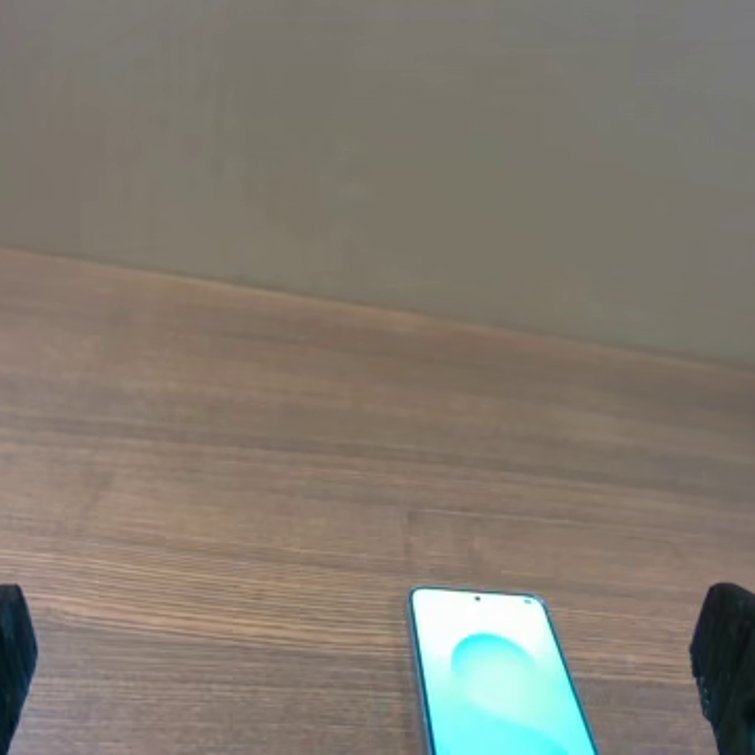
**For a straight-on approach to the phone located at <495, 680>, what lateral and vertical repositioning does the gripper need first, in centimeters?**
right 5, down 17

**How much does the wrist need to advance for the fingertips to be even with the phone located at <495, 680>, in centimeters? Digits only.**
13

